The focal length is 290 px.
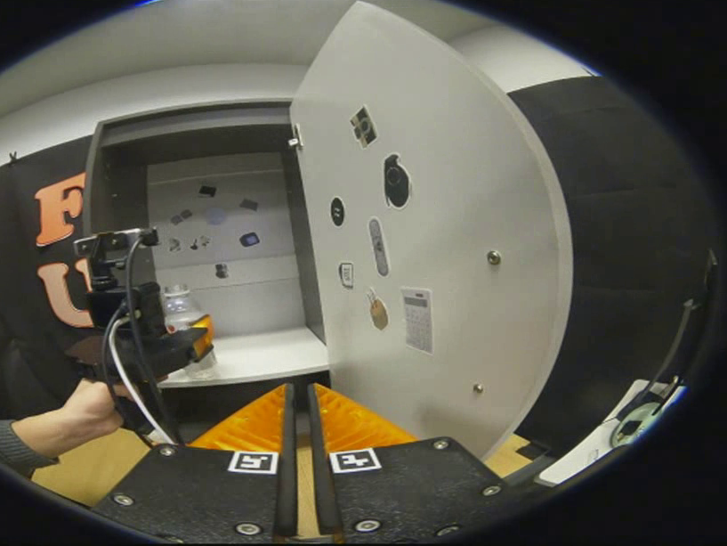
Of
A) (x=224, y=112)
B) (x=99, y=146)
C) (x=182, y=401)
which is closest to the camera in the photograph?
(x=99, y=146)

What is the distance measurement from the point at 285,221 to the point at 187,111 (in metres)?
0.49

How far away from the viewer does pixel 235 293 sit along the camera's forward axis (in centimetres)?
79.6

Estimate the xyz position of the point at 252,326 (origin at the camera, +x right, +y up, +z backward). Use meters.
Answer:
(-0.347, -0.194, -0.831)

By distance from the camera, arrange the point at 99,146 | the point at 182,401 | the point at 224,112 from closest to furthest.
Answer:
the point at 99,146
the point at 224,112
the point at 182,401

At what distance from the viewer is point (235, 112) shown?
0.46 metres

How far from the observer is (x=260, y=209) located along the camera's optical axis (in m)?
0.80

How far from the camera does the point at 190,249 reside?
70.7cm

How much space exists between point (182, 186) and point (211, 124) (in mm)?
326

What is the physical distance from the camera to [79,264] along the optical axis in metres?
0.59

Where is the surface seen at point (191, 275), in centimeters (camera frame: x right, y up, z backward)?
(-49.9, -0.7, -72.0)

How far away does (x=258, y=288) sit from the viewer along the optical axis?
830 mm

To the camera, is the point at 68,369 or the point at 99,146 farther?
the point at 68,369

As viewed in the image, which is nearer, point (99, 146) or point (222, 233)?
point (99, 146)

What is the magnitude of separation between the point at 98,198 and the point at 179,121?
0.784 feet

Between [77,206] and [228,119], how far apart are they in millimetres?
712

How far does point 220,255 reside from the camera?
0.76m

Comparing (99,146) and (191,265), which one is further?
(191,265)

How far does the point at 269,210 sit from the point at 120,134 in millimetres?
520

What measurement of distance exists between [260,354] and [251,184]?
0.56m

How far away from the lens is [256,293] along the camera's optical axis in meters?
0.83

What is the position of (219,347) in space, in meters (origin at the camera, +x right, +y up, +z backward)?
(-0.387, -0.237, -0.680)

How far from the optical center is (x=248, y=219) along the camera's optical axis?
2.583ft
